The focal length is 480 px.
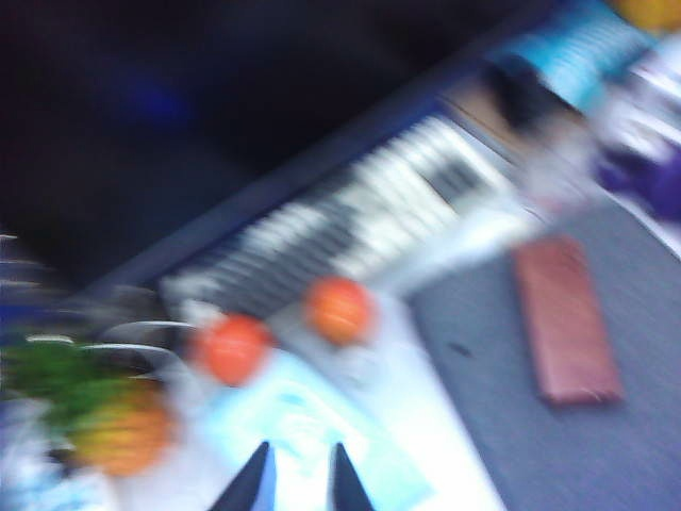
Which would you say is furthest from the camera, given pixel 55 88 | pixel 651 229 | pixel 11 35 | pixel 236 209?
pixel 651 229

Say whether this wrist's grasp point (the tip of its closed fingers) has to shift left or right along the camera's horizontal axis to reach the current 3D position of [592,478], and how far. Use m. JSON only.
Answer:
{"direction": "right", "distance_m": 0.215}

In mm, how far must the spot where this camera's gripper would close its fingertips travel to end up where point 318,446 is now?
400

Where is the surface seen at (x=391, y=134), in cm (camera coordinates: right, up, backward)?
(6.0, 17.5, -69.4)

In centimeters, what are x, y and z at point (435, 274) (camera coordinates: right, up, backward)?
(10.4, -2.1, -58.2)

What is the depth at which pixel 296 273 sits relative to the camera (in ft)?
1.96

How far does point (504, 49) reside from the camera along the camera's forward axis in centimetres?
53.2

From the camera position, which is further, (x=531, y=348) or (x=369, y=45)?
(x=531, y=348)

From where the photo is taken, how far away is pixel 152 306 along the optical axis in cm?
57.8

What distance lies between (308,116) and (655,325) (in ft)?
1.26

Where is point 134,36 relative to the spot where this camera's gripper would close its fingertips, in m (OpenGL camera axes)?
(-0.141, 0.192, -0.244)

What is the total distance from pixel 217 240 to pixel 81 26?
1.184 ft

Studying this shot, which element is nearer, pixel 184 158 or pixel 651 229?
pixel 184 158

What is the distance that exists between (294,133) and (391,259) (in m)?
0.21

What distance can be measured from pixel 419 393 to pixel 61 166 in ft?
1.27

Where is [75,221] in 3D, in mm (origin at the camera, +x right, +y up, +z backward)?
(-230, 29, -406)

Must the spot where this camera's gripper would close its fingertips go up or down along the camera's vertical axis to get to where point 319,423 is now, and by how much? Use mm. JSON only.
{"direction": "down", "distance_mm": 127}

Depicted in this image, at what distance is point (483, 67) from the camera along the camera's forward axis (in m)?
0.53

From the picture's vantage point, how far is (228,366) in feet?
1.63

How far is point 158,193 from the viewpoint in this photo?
427mm

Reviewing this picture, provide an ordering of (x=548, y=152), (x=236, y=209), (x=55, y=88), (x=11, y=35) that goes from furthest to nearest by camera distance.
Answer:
(x=548, y=152), (x=236, y=209), (x=55, y=88), (x=11, y=35)

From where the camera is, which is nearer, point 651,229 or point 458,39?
point 458,39

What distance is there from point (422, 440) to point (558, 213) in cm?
30.4

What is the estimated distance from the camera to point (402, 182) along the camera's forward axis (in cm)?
64.1

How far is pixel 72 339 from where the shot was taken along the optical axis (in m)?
0.47

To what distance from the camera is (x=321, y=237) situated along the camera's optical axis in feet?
2.03

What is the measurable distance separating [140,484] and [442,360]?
35.4 centimetres
